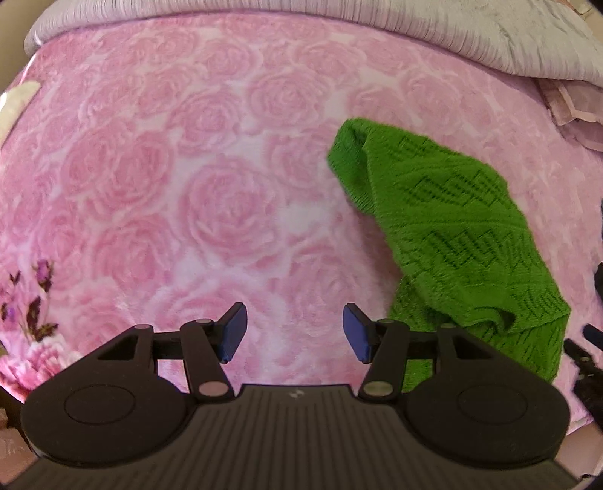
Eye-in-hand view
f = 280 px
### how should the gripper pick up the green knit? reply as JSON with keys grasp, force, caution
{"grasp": "pinch a raised fold or a loose edge", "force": "gentle but firm enough to hold the fabric", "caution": "don't snag the open knit or pinch the sheet underneath"}

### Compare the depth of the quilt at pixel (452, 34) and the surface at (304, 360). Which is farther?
the quilt at pixel (452, 34)

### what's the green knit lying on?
pink rose-patterned bedding

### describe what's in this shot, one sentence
A dark gripper with two blue-tipped fingers is over a bed with pink rose-print bedding, with a folded green knitted item on the right and pale gathered fabric along the top.

